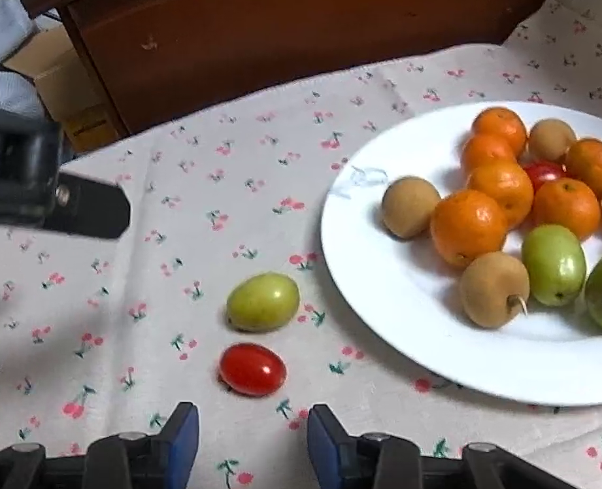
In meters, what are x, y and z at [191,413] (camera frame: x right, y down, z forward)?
(-0.029, 0.045, 0.124)

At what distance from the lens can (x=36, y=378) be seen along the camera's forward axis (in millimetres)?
218

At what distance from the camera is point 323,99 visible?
0.362 m

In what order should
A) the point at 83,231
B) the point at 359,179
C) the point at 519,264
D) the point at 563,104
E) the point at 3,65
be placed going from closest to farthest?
1. the point at 83,231
2. the point at 519,264
3. the point at 359,179
4. the point at 563,104
5. the point at 3,65

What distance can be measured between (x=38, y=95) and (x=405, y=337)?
0.591 m

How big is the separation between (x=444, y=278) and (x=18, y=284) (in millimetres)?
264

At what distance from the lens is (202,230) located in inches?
10.84

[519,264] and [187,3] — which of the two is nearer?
[519,264]

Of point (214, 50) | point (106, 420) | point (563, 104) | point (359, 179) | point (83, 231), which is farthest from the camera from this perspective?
point (214, 50)

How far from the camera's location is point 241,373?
0.592 feet

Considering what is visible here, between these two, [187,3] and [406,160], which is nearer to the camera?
[406,160]

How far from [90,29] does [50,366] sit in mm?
314

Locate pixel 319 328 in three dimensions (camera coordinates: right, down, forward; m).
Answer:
(0.008, 0.036, 0.206)

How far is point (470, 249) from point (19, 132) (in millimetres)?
161

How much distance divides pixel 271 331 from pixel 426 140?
0.480 ft

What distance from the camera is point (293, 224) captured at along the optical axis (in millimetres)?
261

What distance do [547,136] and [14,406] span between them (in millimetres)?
312

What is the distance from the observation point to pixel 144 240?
281 millimetres

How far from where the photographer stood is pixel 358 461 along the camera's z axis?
9.6 centimetres

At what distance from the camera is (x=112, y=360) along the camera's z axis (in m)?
0.216

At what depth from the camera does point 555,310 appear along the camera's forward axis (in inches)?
6.95

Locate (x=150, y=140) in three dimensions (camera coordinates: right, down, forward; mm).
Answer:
(-121, -87, 380)

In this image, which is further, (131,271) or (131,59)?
(131,59)
